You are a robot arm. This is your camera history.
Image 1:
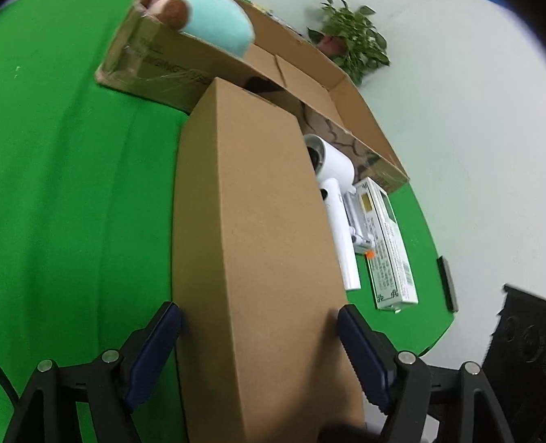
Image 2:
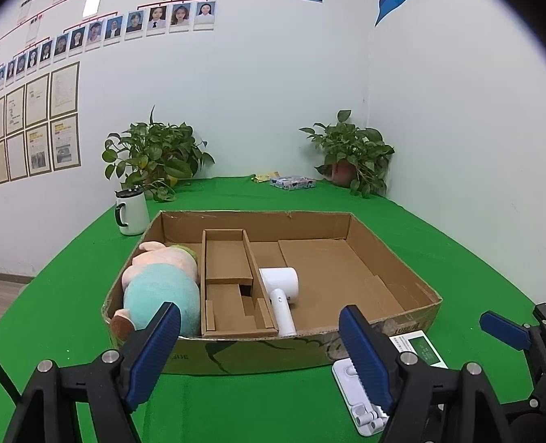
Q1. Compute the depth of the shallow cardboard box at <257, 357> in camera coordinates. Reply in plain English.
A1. About 238 mm.

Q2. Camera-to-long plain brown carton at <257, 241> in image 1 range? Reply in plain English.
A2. The long plain brown carton at <257, 241> in image 1 sits about 112 mm away.

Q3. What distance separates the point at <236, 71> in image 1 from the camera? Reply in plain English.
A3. Somewhere near 163 mm.

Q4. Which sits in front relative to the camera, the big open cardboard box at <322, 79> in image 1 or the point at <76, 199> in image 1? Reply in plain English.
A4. The point at <76, 199> in image 1 is nearer the lens.

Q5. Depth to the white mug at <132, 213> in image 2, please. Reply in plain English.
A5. Close to 566 mm.

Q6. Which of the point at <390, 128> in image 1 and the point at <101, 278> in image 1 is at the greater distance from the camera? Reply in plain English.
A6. The point at <390, 128> in image 1 is the farther one.

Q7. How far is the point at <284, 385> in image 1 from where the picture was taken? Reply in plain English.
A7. Looks like 85 mm.

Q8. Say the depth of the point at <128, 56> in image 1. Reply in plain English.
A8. It's roughly 129 mm from the lens.

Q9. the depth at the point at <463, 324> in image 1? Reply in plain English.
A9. Estimated at 553 mm.

